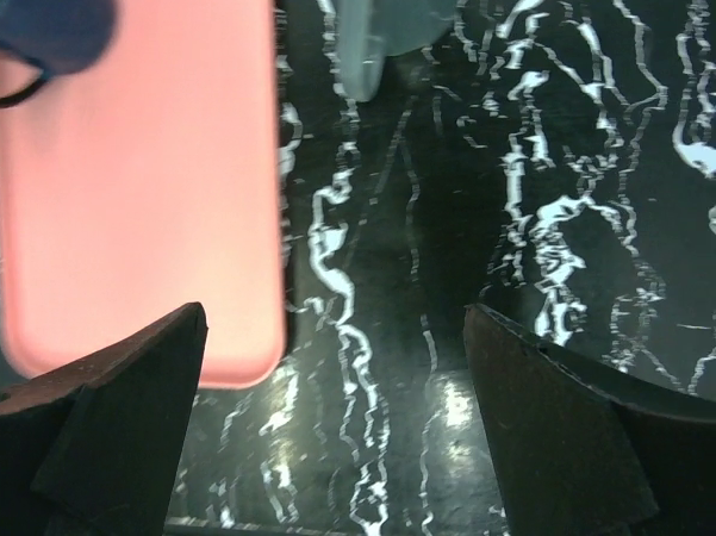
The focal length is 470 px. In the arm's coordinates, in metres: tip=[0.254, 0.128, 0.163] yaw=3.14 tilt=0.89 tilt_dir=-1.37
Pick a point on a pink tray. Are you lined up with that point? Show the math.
Pink tray: at (137, 185)
Going straight down, the gripper lands at: (394, 283)
Gap right in the picture ≈ -0.179 m
Gap up in the picture ≈ 0.069 m
Picture right, in the arm's axes = (cos(yaw), sin(yaw)) = (cos(3.14), sin(3.14)) = (-1.000, 0.002)
Picture up, in the arm's axes = (-sin(yaw), cos(yaw)) = (-0.002, -1.000)
Move = gap right · picture right + gap up · picture up = -0.179 · (-1.000, 0.002) + 0.069 · (-0.002, -1.000) = (0.179, -0.069) m
New position = tip + move = (0.254, 0.128) + (0.179, -0.069) = (0.433, 0.059) m
Length of the move = √(0.179² + (-0.069)²) = 0.192 m
Lined up (within 0.02 m)? 0.192 ≥ 0.02, so no
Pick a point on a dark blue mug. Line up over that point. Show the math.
Dark blue mug: at (47, 14)
Going straight down, the gripper lands at: (394, 283)
Gap right in the picture ≈ -0.196 m
Gap up in the picture ≈ 0.164 m
Picture right, in the arm's axes = (cos(yaw), sin(yaw)) = (cos(3.14), sin(3.14)) = (-1.000, 0.002)
Picture up, in the arm's axes = (-sin(yaw), cos(yaw)) = (-0.002, -1.000)
Move = gap right · picture right + gap up · picture up = -0.196 · (-1.000, 0.002) + 0.164 · (-0.002, -1.000) = (0.196, -0.164) m
New position = tip + move = (0.254, 0.128) + (0.196, -0.164) = (0.450, -0.036) m
Length of the move = √(0.196² + (-0.164)²) = 0.256 m
Lined up before the move (within 0.02 m)? 0.256 ≥ 0.02, so no
